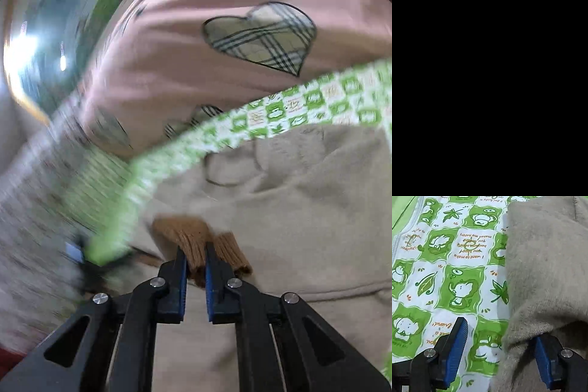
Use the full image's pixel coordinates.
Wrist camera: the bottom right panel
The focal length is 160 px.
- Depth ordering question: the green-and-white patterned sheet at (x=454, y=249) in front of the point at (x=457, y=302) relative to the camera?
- No.
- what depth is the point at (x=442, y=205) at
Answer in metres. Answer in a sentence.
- The distance from the camera to the point at (x=442, y=205) is 0.199m.
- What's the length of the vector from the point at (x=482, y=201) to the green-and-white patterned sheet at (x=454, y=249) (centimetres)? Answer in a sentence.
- The real-world distance between the point at (x=482, y=201) and the green-and-white patterned sheet at (x=454, y=249) is approximately 9.2cm.
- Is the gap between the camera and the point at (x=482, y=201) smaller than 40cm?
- Yes.
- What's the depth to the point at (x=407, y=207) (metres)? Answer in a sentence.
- The camera sees the point at (x=407, y=207) at a depth of 0.204m.
